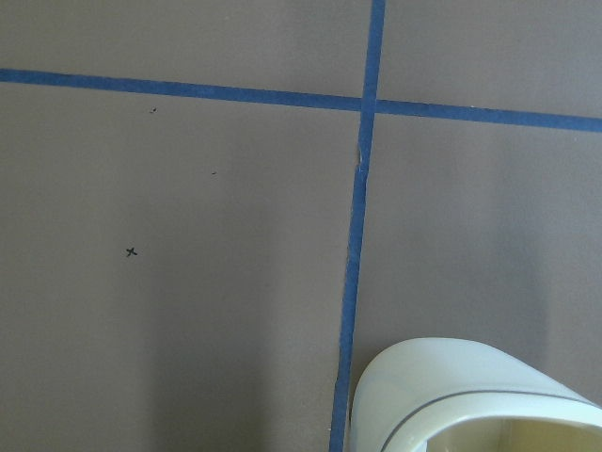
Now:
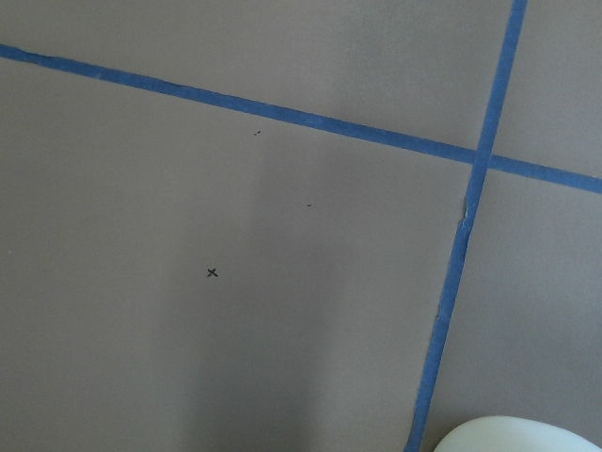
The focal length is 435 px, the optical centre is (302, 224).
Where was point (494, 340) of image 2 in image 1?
[402, 272]
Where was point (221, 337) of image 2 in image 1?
[150, 311]
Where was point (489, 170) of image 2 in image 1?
[376, 115]
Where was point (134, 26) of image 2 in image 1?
[16, 23]
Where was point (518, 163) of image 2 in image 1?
[402, 104]
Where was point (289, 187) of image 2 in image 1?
[192, 159]
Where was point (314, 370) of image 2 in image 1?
[242, 327]
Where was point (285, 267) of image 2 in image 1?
[200, 236]
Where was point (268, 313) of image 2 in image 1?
[191, 281]
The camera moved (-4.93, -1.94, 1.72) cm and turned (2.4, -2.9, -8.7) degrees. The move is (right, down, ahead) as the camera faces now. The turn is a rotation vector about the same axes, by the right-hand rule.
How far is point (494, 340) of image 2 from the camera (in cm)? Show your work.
Same point in image 1: (402, 272)
Lens distortion: small
With the camera's turn undone = (402, 272) rotated by (-2.4, 2.9, 8.7) degrees = (416, 308)
Parallax in x = 416 - 494 = -78 px
Pixels from centre = 416 - 302 = 114 px
Depth = (focal length × move right - pixels from centre × move ahead) / parallax = (435 × (-4.93) - 114 × 1.72) / (-78) = (-2144.55 - 196.08) / (-78) = -2340.63 / (-78) = 30.0 cm
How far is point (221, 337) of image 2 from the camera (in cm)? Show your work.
Same point in image 1: (150, 311)
Lens distortion: small
With the camera's turn undone = (150, 311) rotated by (-2.4, 2.9, 8.7) degrees = (161, 306)
Parallax in x = 161 - 221 = -60 px
Pixels from centre = 161 - 302 = -141 px
Depth = (focal length × move right - pixels from centre × move ahead) / parallax = (435 × (-4.93) - (-141) × 1.72) / (-60) = (-2144.55 - (-242.52)) / (-60) = -1902.03 / (-60) = 31.7 cm
